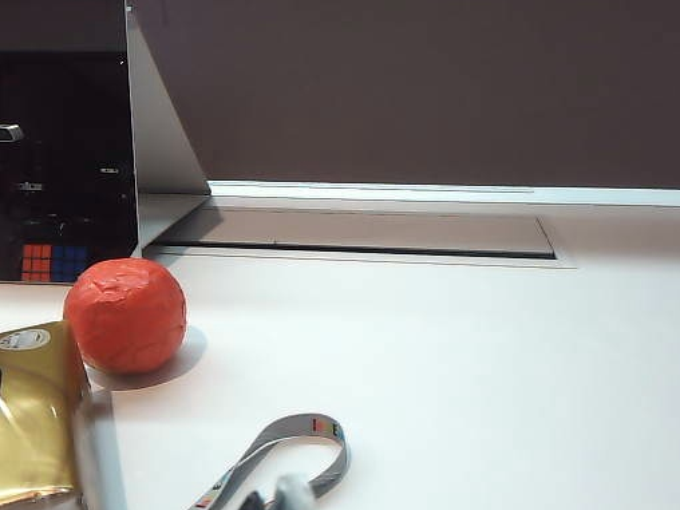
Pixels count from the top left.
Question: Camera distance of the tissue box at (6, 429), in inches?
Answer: Roughly 9.9 in from the viewpoint.

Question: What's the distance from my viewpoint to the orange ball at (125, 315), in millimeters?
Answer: 349 mm, roughly.

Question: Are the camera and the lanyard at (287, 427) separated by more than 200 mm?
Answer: yes

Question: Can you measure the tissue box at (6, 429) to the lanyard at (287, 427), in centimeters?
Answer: Roughly 14.3 cm.

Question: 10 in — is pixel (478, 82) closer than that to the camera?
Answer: no

